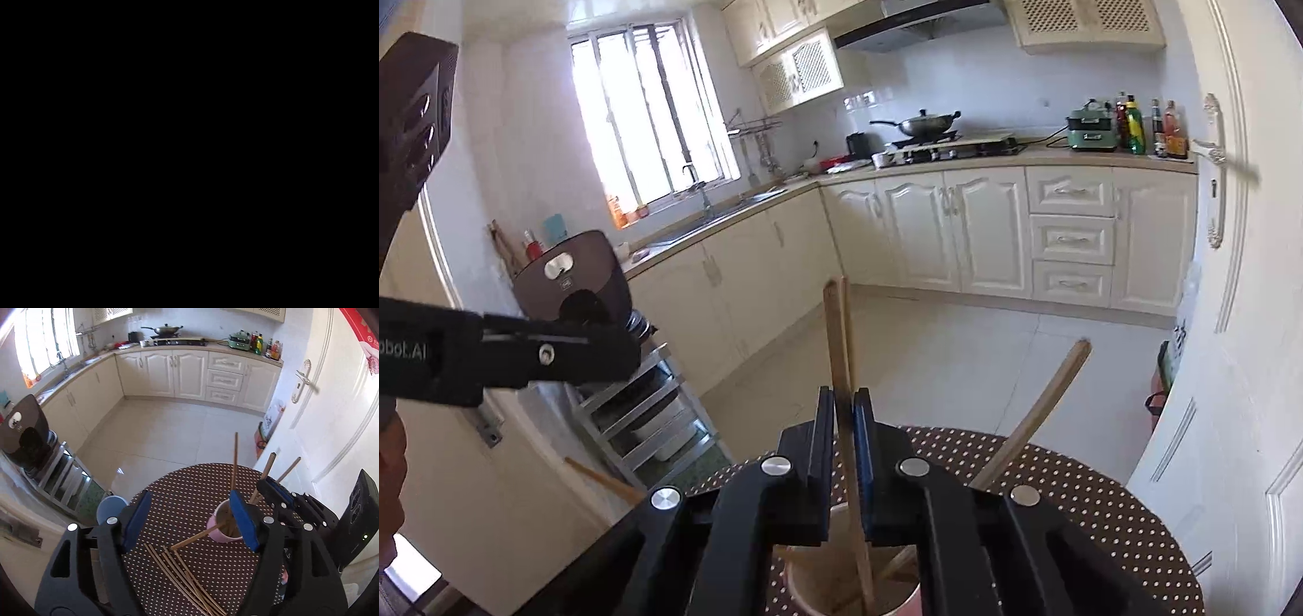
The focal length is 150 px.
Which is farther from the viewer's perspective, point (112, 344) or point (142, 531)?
point (112, 344)

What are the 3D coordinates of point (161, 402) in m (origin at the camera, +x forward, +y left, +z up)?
(1.863, 0.399, 0.696)

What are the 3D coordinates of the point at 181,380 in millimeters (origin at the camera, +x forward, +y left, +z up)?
(1619, 112, 894)

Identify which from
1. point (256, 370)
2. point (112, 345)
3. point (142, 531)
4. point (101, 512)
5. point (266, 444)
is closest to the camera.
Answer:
point (142, 531)

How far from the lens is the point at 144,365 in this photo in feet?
4.964

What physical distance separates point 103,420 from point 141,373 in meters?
0.785

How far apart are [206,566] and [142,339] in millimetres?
2496

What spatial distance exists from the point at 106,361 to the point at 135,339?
66.0 centimetres

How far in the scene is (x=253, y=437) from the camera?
1495 millimetres

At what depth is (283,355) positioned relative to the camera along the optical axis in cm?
105.3

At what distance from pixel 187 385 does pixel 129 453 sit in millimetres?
1048

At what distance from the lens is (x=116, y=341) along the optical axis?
1.633 m

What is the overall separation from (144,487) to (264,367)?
1.688m

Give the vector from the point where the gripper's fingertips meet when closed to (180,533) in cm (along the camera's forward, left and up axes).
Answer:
(18.5, 2.5, -15.4)

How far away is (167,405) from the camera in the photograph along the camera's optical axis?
1.824 m

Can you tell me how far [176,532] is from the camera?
0.316 meters

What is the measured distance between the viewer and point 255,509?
3.39 inches

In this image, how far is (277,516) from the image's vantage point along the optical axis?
12.4 cm

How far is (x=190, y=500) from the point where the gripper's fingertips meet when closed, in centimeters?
25.4

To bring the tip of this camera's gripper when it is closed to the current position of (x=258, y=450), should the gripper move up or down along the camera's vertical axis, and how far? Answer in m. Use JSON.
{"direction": "up", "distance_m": 0.067}

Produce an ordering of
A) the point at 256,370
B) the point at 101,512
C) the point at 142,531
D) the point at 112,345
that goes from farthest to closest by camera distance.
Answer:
the point at 112,345
the point at 256,370
the point at 101,512
the point at 142,531

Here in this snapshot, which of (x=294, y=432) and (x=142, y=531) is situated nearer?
(x=142, y=531)

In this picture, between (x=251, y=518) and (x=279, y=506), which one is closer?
(x=251, y=518)

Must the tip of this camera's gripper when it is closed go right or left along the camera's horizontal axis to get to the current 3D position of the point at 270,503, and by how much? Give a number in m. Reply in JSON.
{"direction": "right", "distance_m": 0.094}

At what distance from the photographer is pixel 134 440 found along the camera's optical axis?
1.441 metres

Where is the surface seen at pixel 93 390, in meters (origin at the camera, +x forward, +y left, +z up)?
(1.264, 1.106, 0.713)

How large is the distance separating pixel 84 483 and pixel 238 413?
177.7 centimetres
